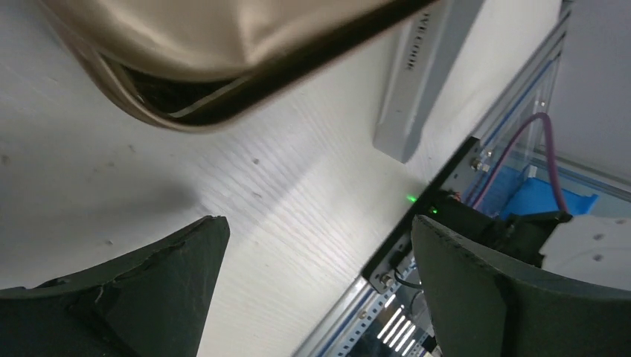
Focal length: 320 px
[INFO] camera range to the point at column 41, row 38: 3.7in
[INFO] measured distance the point at column 85, row 86 to the point at column 597, row 271: 11.0in
[INFO] lens-to-point at column 202, row 242 distance: 4.8in
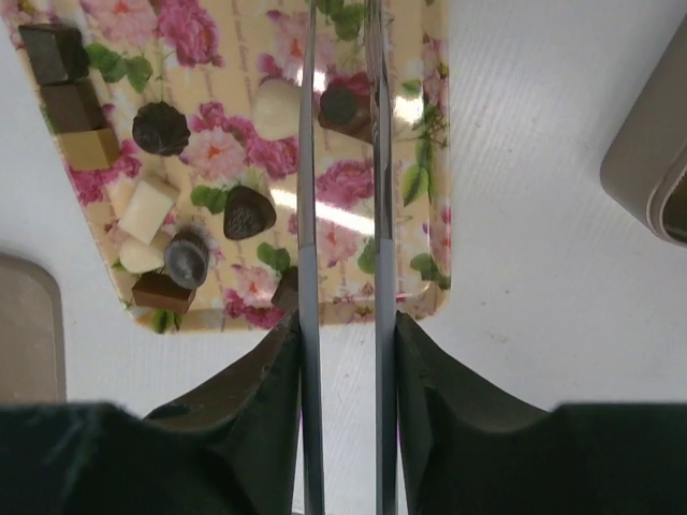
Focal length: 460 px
[INFO] camera range to the point at column 362, row 253: 11.4in
[INFO] measured distance the point at column 156, row 86 to the point at column 147, row 192: 2.3in
[INFO] lens-to-point at column 156, row 86 distance: 9.8in
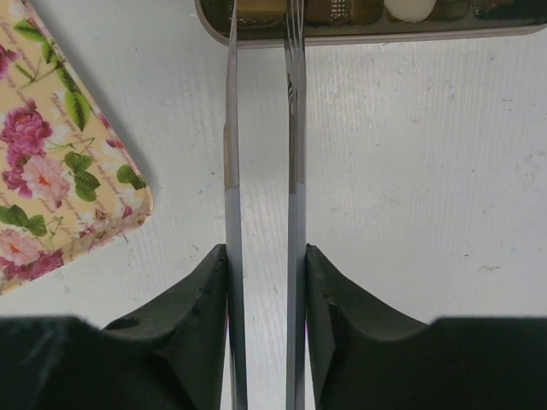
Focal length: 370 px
[INFO] camera range to the point at column 508, row 180: 10.7in
[INFO] measured distance the point at column 507, row 64 to the point at column 508, row 180: 3.3in
[INFO] lens-to-point at column 28, row 246 distance: 11.0in
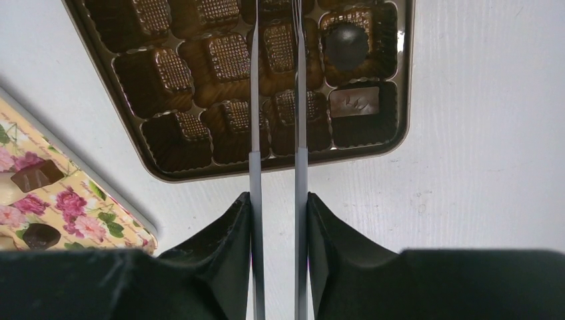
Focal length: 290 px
[INFO] camera range to the point at column 18, row 22: 8.4in
[INFO] measured distance the point at column 348, row 167 to the point at column 333, row 43: 4.6in
[INFO] lens-to-point at column 374, row 179 distance: 10.6in
